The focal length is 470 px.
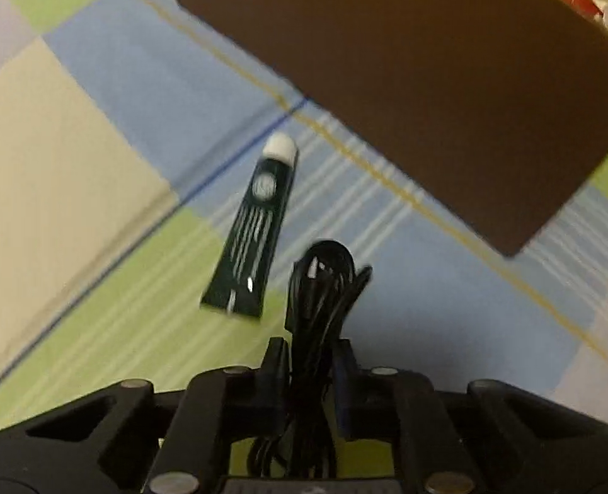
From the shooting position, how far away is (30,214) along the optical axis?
0.665 feet

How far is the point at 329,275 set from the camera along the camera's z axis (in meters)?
0.161

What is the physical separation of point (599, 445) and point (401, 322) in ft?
0.400

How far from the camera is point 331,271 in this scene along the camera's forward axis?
162 mm

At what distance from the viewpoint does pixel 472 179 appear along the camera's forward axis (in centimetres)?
17.5

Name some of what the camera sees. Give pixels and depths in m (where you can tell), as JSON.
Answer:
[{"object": "checked cloth", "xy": [9, 162], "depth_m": 0.214}, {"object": "brown box", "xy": [387, 74], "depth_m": 0.169}, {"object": "dark green tube", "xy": [254, 225], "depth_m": 0.192}, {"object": "bundled black cable", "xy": [317, 300]}]

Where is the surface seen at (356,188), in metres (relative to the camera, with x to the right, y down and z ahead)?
(0.024, -0.026, 0.208)

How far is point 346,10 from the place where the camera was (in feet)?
0.518

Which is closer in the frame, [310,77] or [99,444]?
[99,444]

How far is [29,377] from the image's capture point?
17.2cm

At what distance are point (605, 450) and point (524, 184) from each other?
0.112 metres

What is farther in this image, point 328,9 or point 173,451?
point 328,9

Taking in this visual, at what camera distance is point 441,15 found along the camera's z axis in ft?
0.415

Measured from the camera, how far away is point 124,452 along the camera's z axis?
0.074 metres

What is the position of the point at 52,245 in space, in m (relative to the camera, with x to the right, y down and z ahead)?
(-0.117, 0.000, 0.197)

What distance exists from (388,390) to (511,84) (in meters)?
0.095

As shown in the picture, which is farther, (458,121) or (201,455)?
(458,121)

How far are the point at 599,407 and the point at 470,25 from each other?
162 millimetres
